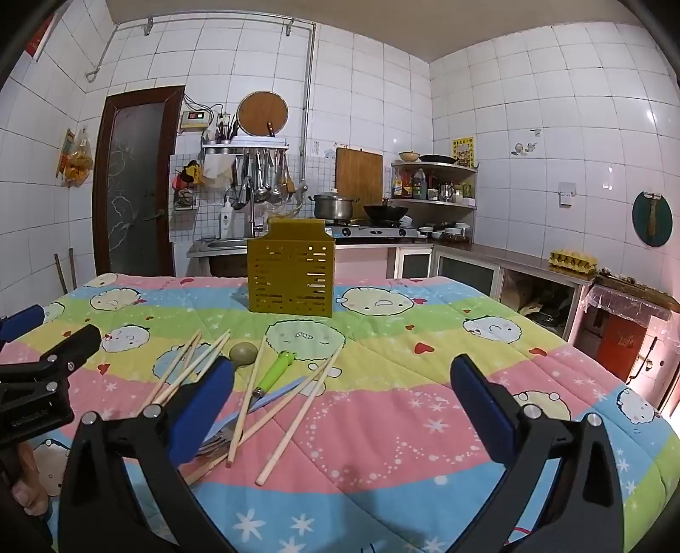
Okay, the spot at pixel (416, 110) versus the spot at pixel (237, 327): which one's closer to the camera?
Depth-wise, of the spot at pixel (416, 110) and the spot at pixel (237, 327), the nearer is the spot at pixel (237, 327).

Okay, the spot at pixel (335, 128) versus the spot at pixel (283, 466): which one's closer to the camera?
Depth-wise, of the spot at pixel (335, 128) and the spot at pixel (283, 466), the nearer is the spot at pixel (283, 466).

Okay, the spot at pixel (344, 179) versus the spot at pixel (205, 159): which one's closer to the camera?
Depth-wise, of the spot at pixel (344, 179) and the spot at pixel (205, 159), the nearer is the spot at pixel (205, 159).

